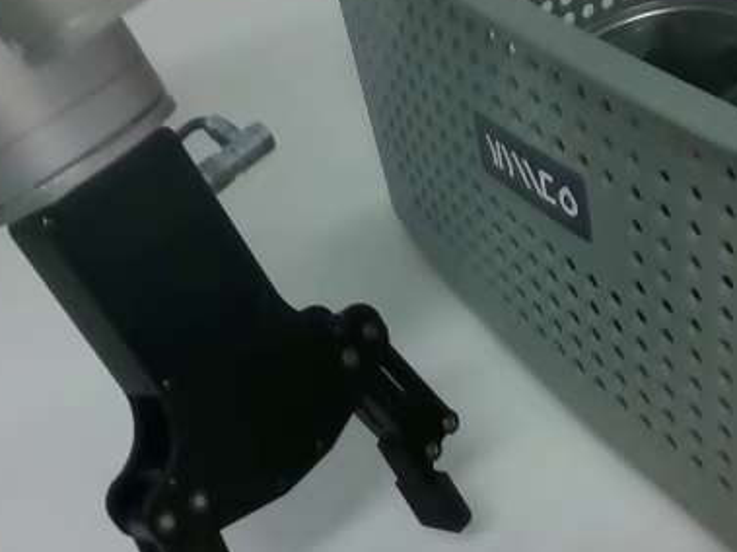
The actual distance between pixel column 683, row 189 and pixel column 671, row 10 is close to 15.9 centimeters.
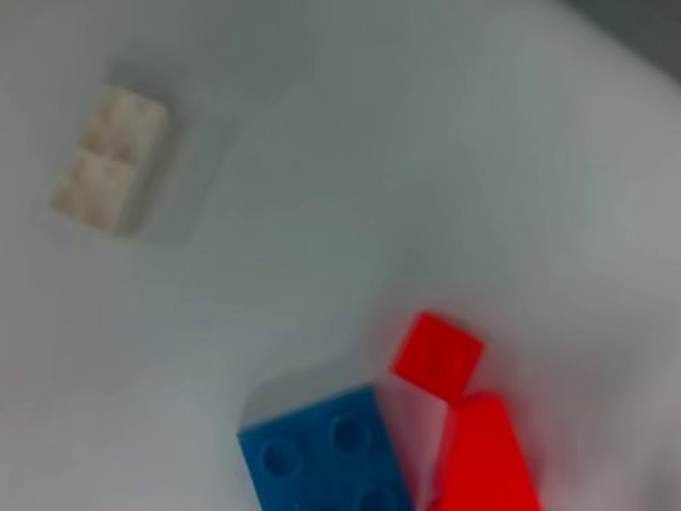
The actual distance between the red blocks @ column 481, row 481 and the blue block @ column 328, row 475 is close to 3.2 centimeters.
